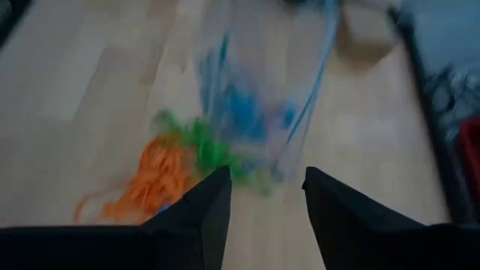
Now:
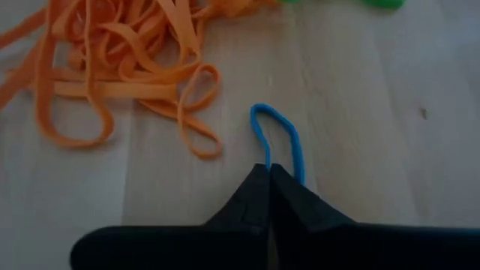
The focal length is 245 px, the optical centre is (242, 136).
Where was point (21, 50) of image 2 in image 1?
[107, 192]
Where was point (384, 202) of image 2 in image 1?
out of view
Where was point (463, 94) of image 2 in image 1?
[281, 242]
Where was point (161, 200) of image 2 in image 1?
out of view
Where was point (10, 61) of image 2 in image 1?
[102, 196]
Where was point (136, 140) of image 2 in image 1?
hidden
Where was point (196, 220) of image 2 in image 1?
out of view
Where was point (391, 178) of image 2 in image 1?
out of view
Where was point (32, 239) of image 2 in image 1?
out of view
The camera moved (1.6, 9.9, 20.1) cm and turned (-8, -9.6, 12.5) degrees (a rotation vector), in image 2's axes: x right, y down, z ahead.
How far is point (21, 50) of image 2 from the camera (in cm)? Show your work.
Same point in image 1: (107, 192)
Lens distortion: small
Corrected for the turn = (107, 192) rotated by (8, 9.6, -12.5) degrees = (169, 175)
Disparity in x = 169 - 21 = 148 px
Pixels from centre = 169 - 242 = -73 px
Depth = (focal length * move right - pixels from centre * move ahead) / disparity = (245 * 1.6 - (-73) * 20.1) / 148 = (392 - (-1467.3)) / 148 = 1859.3 / 148 = 12.6 cm
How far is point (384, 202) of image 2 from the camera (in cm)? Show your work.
Same point in image 1: out of view, so can't triangulate
Depth by eye ≈ 10.7 cm
